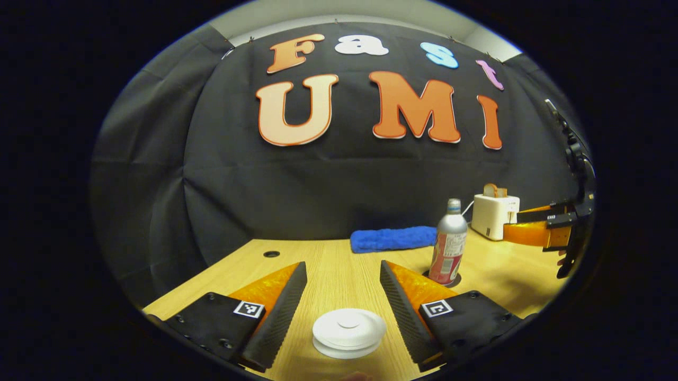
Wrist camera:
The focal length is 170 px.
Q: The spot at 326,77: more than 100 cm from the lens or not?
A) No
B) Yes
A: A
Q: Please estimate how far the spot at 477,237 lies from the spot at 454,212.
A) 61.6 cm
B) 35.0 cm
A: B
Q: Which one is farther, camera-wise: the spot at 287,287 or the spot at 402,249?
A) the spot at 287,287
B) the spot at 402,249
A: B
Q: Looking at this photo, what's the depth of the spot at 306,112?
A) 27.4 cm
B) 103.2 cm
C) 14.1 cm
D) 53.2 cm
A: D
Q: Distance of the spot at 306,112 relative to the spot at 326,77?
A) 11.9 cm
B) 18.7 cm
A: B
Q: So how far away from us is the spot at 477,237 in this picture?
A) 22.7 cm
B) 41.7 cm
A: B
